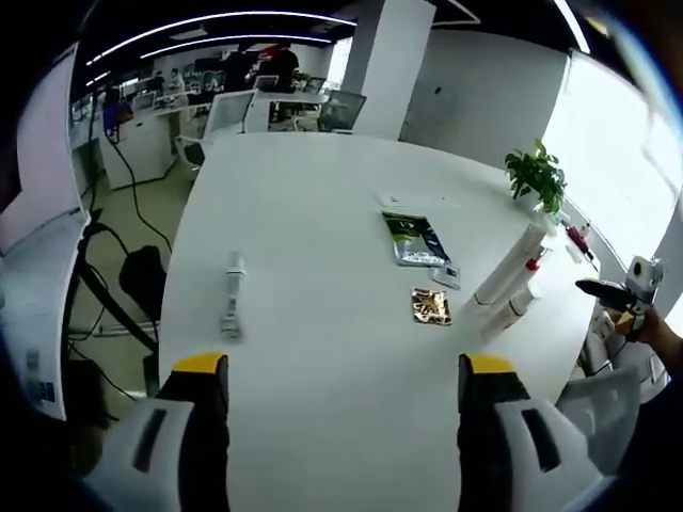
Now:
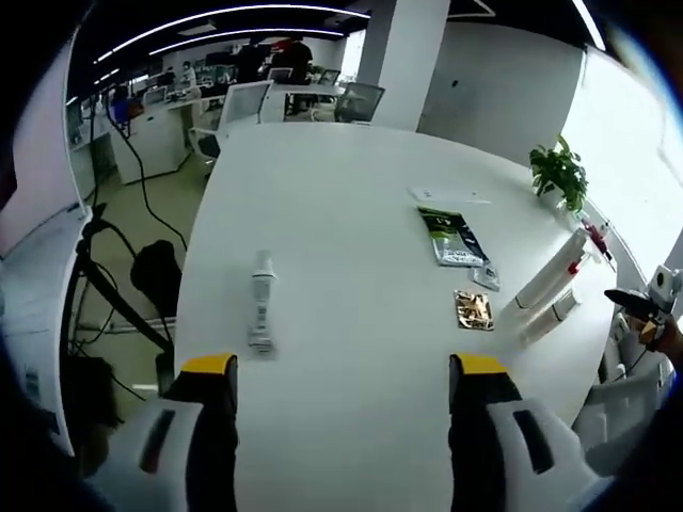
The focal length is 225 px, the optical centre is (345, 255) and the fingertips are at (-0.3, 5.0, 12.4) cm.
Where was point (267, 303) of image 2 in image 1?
[237, 296]
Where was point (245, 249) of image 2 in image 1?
[222, 250]
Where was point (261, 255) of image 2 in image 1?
[234, 255]
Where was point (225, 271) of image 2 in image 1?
[203, 270]
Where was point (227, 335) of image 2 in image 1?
[203, 327]
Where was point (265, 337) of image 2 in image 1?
[234, 323]
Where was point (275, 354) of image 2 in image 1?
[243, 339]
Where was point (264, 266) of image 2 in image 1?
[236, 265]
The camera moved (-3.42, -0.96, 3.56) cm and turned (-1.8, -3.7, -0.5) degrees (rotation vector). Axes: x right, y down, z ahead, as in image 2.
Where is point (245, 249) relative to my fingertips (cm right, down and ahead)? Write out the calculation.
Match in image 1: (222, 250)
Lens distortion: too large to triangulate
Estimated depth: about 30.4 cm
Right of the camera: about -14.5 cm
Down from the camera: about -1.0 cm
From the fingertips = (right, down, depth) - fingertips = (-14.5, -1.0, 30.4) - (-0.3, 5.0, 12.4) = (-14.2, -6.0, 18.0) cm
Between the fingers? no
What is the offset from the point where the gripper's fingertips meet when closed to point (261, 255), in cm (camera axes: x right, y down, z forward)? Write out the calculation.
Match in image 1: (234, 255)
Lens distortion: small
Without the rotation = (234, 255) rotated by (1.8, 3.7, 0.5) degrees = (252, 247)
Disparity in x = 252 - 261 = -9 px, too small to triangulate
Estimated depth: about 26.6 cm
Right of the camera: about -10.4 cm
Down from the camera: about -0.1 cm
From the fingertips = (right, down, depth) - fingertips = (-10.4, -0.1, 26.6) - (-0.3, 5.0, 12.4) = (-10.1, -5.1, 14.2) cm
Between the fingers? no
